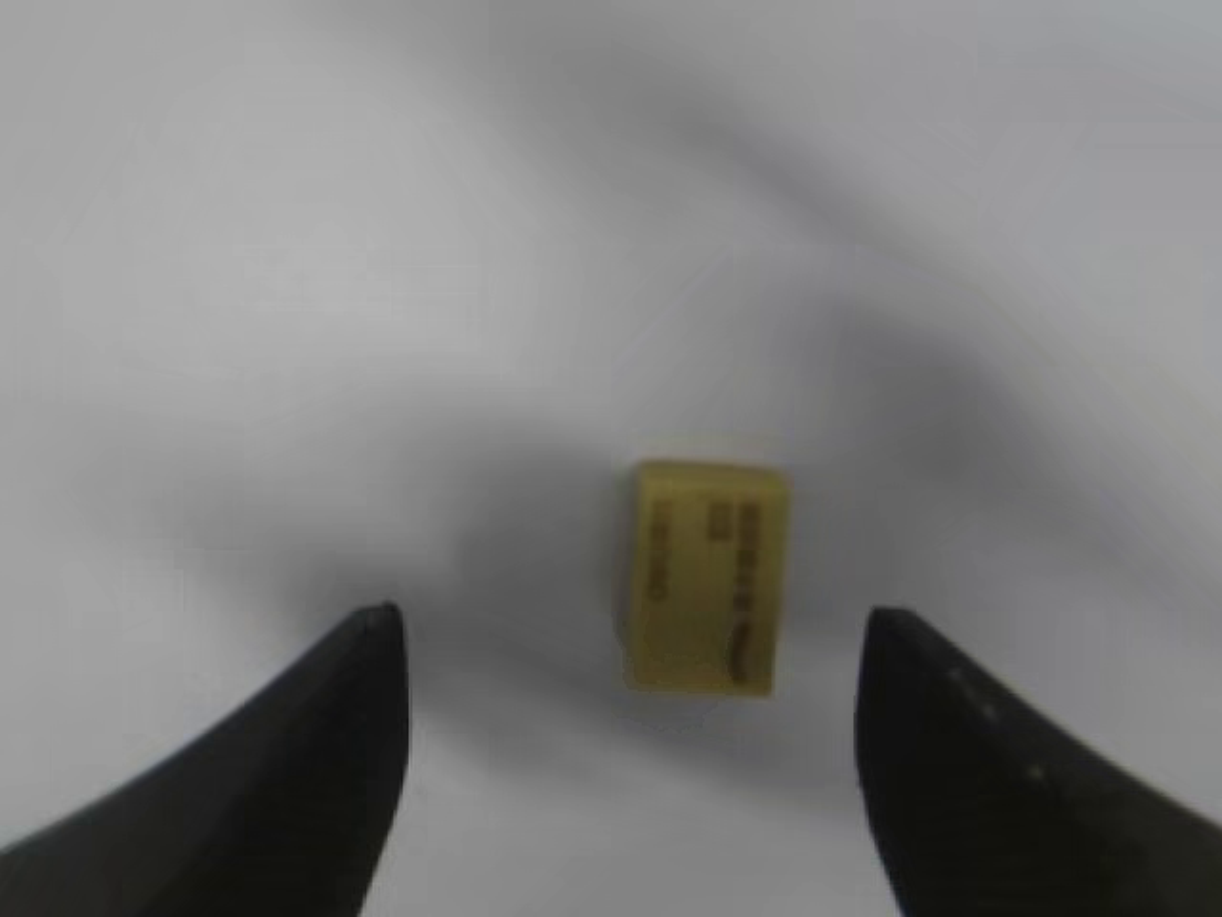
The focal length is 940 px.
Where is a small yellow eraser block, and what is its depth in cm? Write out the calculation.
Position in the image: (711, 520)
Opposite edges: (700, 691), (714, 464)
Size in pixels = sqrt((714 - 700)^2 + (691 - 464)^2) = 227 px
Actual size ≈ 3.4 cm
Distance from the camera = focal length * actual size / size in pixels = 940 * 3.4 / 227 = 14.1 cm
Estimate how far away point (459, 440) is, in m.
0.139
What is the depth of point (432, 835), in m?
0.153
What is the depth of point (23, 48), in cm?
12.6
